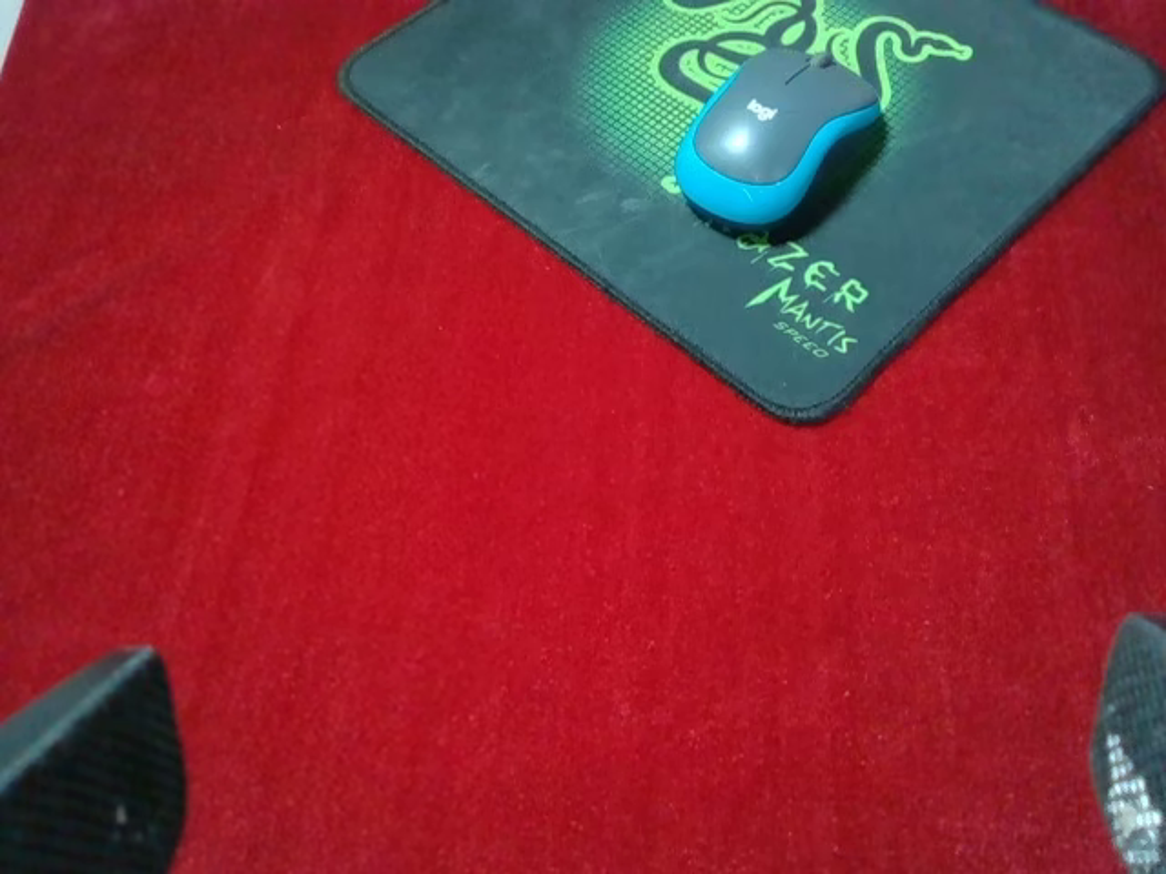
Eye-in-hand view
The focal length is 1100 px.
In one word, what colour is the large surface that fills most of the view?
Red
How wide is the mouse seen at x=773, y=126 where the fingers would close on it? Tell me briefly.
Approximately 0.052 m.
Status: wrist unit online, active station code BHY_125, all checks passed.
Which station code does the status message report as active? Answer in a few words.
BHY_125
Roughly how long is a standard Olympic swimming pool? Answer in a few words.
50 metres
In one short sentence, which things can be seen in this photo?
A computer mouse sits on a mouse pad on a red cloth, with two dark gripper fingertips at the edges.
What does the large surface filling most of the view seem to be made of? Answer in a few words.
Soft, velvety fabric
